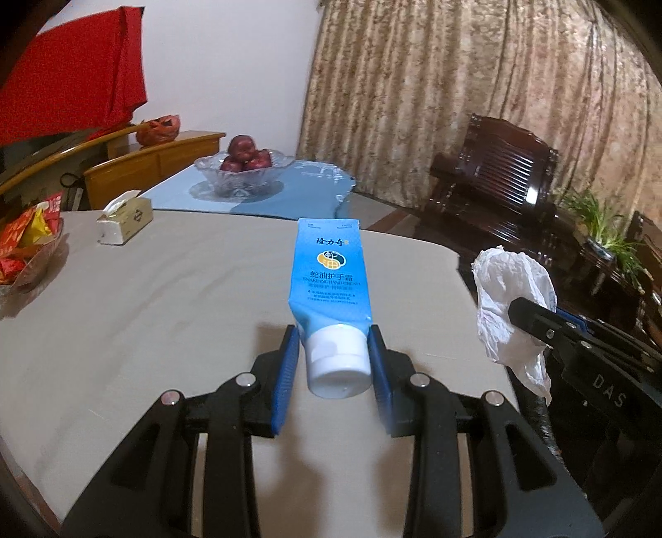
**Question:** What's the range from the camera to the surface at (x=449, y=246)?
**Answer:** ~4 feet

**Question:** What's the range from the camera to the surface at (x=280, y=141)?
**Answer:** ~7 feet

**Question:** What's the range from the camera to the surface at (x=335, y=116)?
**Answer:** ~7 feet

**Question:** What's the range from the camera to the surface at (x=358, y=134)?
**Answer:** ~7 feet

